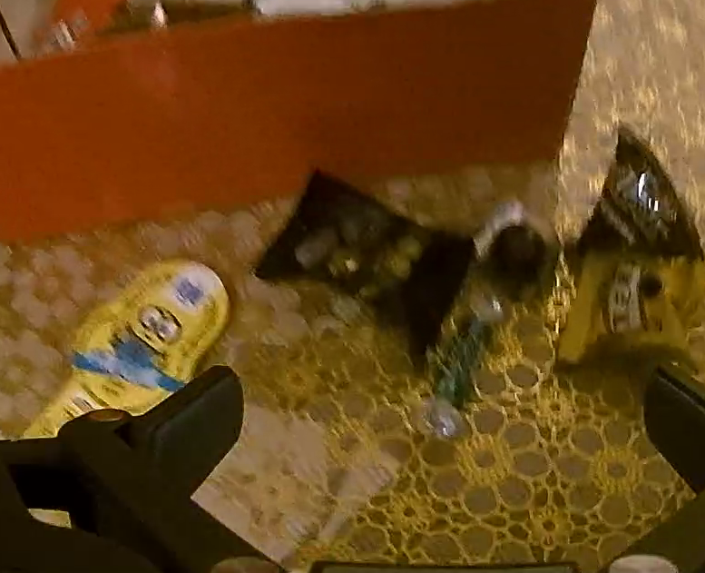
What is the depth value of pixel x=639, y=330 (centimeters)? 23.4 centimeters
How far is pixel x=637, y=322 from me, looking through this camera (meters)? 0.236 meters
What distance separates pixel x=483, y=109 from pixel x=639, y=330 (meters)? 0.111 meters
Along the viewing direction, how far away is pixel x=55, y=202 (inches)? 11.1 inches
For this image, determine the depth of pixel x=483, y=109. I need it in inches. 10.7 inches
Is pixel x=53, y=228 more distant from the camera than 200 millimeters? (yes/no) yes
